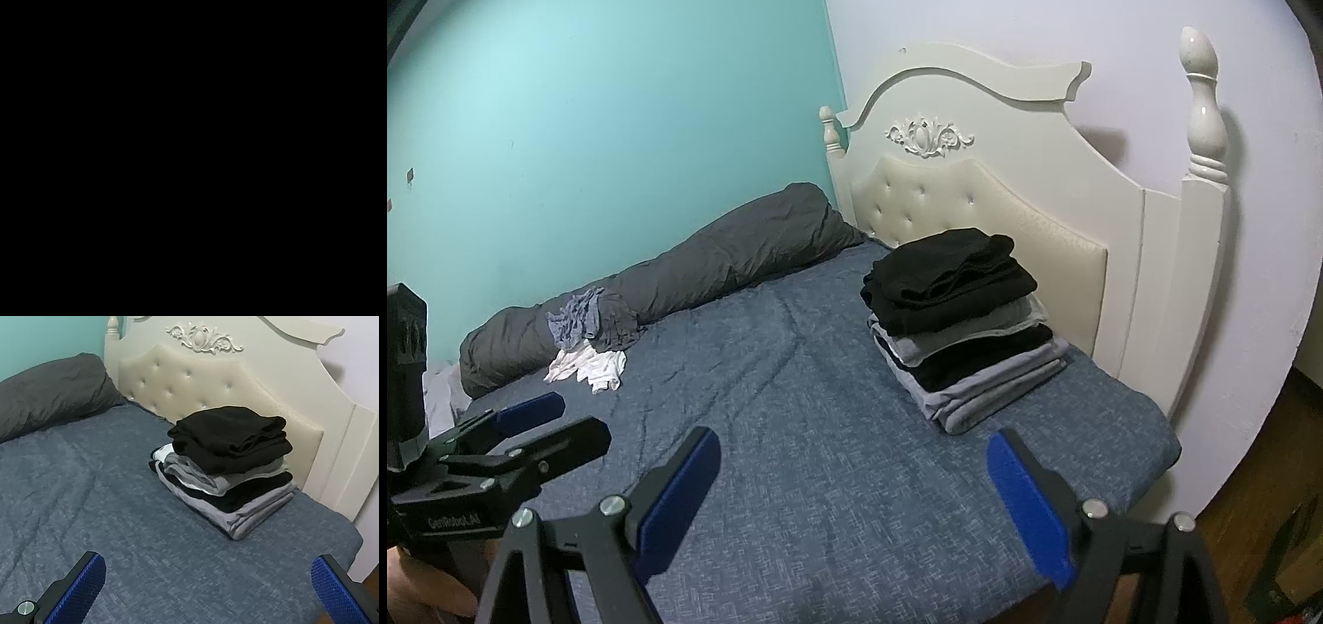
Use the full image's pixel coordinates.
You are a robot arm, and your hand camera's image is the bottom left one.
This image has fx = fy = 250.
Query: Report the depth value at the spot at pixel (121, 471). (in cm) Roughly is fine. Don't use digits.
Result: Eighty centimetres
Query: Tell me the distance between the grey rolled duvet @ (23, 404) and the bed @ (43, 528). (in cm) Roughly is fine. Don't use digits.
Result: Sixty-four centimetres
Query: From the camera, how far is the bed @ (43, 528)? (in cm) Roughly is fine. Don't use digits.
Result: Fifty-six centimetres
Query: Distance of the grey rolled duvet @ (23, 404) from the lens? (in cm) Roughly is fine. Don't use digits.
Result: Eighty-nine centimetres
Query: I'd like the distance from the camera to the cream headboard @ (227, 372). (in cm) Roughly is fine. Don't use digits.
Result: Eighty centimetres
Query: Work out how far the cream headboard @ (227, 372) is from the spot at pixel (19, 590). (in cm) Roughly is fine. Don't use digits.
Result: Eighty-six centimetres
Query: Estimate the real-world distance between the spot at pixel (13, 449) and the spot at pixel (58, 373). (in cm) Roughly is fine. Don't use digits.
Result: Forty centimetres
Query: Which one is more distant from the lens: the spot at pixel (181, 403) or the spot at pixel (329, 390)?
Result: The spot at pixel (181, 403)
